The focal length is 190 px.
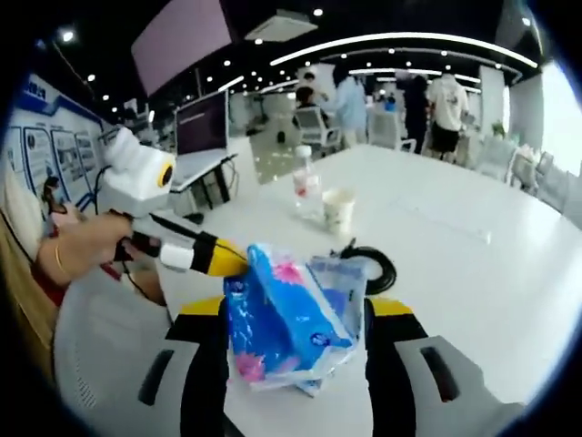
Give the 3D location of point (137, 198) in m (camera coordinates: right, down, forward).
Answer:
(-0.134, -0.014, 0.124)

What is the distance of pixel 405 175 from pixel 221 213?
67.0 centimetres

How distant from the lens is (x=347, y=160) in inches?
33.14

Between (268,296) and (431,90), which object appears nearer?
(268,296)

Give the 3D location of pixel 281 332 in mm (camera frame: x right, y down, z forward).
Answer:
(-11, 96, 136)

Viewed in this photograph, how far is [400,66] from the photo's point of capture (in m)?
3.234

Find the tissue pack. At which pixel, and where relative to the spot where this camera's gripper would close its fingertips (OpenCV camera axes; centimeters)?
[283,315], offset (-2.1, 2.7, 1.5)

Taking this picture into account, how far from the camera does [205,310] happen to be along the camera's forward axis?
8.5 centimetres

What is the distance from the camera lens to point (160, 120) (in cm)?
307.7

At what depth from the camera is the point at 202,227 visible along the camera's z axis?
513mm

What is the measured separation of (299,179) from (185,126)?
0.613 meters

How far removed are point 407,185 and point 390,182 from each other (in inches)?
2.49

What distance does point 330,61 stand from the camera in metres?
3.776

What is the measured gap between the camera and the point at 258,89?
14.338 feet

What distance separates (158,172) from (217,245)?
0.312ft

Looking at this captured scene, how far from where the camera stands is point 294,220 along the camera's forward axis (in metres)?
0.482

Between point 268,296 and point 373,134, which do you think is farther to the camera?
point 373,134

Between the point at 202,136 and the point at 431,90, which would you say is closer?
the point at 202,136
